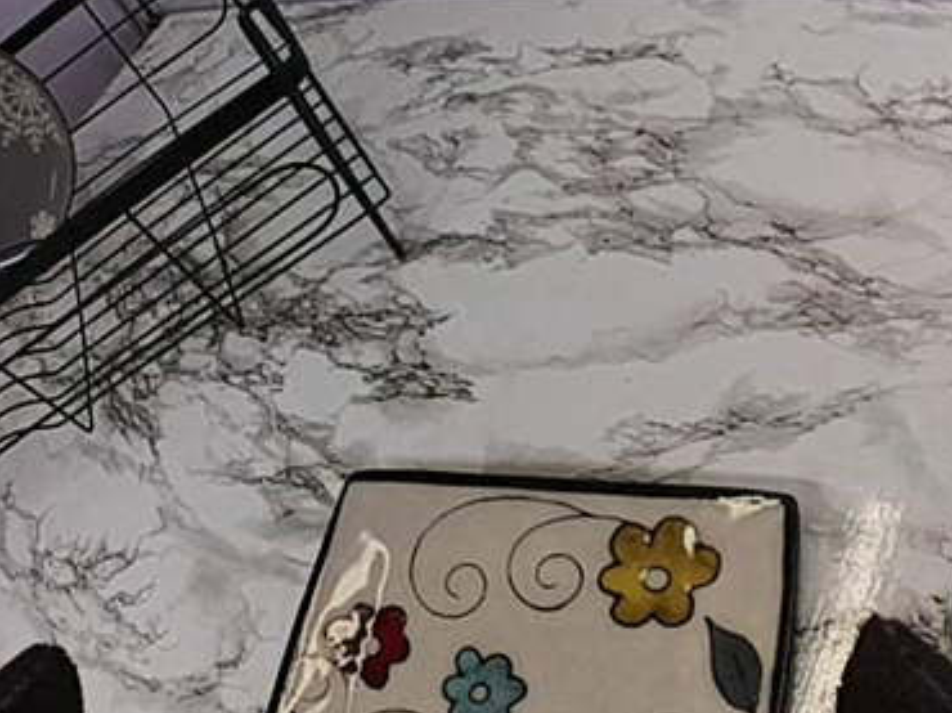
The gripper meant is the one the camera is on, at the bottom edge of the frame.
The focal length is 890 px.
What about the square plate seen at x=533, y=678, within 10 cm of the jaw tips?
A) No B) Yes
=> A
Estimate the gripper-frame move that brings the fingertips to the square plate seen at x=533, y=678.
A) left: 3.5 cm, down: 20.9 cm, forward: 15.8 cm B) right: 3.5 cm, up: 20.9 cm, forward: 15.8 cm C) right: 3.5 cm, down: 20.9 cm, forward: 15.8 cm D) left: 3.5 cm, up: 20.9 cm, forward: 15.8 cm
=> C
